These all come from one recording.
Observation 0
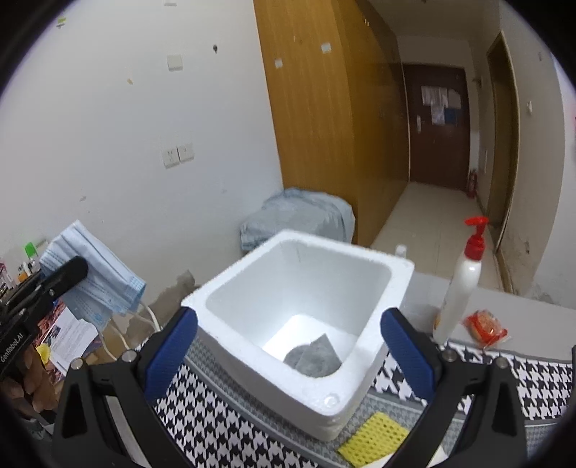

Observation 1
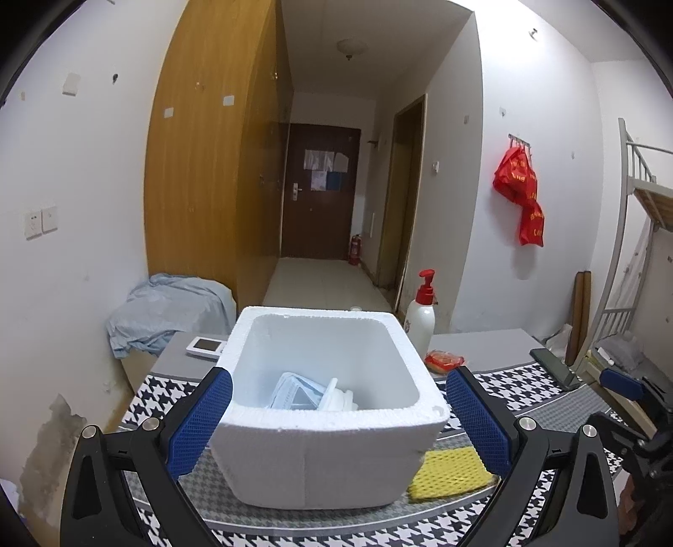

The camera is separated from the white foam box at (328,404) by 26cm.
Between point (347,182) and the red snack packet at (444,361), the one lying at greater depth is point (347,182).
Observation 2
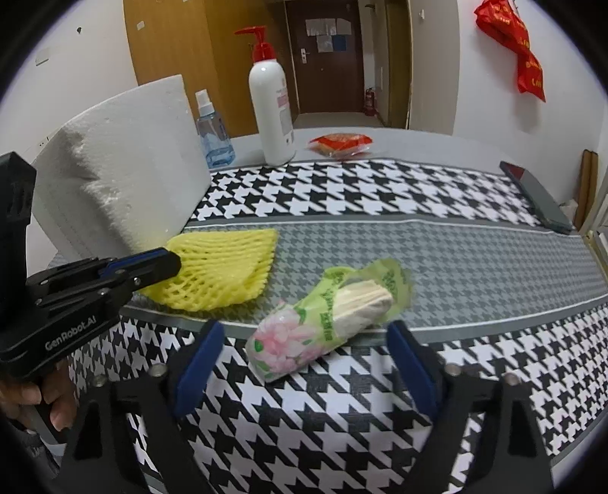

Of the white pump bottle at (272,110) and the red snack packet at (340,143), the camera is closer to the white pump bottle.
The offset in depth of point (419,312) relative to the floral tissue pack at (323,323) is 4cm.
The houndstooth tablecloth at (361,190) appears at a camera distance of 24cm.
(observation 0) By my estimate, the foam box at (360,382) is 11cm from the camera.
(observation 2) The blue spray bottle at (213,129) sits 29cm from the camera.
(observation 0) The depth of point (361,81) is 110cm.
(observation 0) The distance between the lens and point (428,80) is 210cm.
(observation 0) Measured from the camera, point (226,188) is 123cm away.
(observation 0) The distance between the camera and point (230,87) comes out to 104cm.
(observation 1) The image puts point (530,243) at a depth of 126cm.
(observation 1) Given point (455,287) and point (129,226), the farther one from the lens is point (455,287).
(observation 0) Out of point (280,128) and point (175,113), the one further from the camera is point (280,128).
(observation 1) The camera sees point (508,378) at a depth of 43cm.
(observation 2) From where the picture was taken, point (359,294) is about 11cm away.
